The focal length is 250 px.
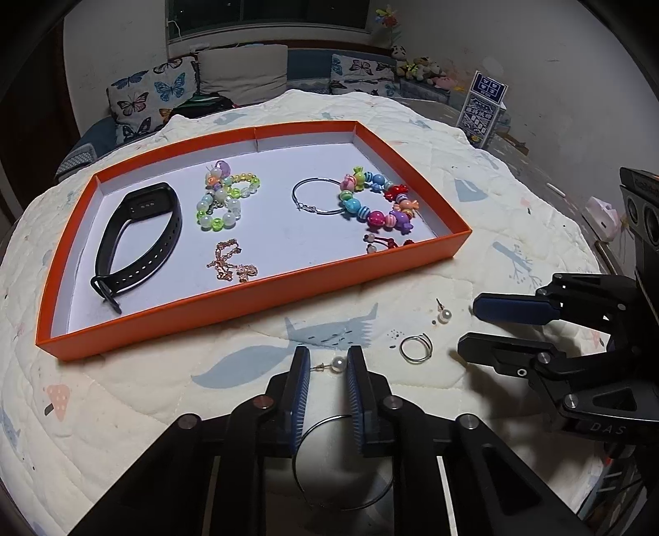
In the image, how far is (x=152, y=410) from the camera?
0.095 metres

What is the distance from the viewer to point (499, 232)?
7.80 inches

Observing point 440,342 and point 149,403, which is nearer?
point 149,403

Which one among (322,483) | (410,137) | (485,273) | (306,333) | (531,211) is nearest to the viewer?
(322,483)

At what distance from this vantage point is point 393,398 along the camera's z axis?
0.267 feet

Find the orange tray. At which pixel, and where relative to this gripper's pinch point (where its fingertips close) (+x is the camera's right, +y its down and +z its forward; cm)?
(255, 303), offset (-3.7, -2.6, -0.6)

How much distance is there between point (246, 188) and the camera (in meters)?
0.185

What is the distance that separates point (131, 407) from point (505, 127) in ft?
7.000

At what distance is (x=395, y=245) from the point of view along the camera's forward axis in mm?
172

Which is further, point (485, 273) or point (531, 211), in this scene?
point (531, 211)

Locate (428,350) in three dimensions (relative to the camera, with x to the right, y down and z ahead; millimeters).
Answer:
(56, 36, 133)

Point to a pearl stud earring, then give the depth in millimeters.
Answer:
(337, 365), 124 millimeters

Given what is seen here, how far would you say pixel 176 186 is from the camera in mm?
189

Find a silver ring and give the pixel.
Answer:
[417, 349]

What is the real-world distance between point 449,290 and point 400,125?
0.292 meters

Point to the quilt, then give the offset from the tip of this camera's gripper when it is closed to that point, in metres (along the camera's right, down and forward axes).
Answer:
(496, 187), offset (0.205, -0.158, 0.116)

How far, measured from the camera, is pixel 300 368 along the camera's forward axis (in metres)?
0.102

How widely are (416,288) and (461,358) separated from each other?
0.054 m

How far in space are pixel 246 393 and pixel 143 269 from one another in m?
0.102

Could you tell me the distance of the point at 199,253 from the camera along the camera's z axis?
15.2 cm

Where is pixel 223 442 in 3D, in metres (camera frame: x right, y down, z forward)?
(-0.033, 0.048, 0.063)
